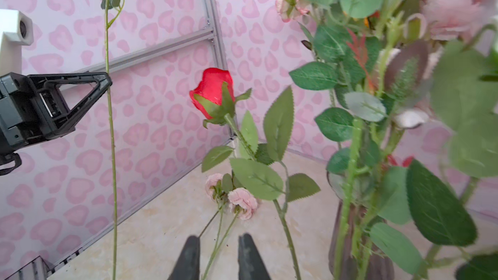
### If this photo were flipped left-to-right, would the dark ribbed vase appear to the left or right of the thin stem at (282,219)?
Left.

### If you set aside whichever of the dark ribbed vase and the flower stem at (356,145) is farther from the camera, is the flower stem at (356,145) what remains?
Yes.

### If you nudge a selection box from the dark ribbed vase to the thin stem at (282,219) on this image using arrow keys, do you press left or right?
Left.

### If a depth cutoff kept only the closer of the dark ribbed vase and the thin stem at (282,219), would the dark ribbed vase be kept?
No.

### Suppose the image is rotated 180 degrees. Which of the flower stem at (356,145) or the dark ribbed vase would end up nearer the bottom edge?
The flower stem.

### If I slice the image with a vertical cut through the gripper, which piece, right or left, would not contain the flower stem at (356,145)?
Left.

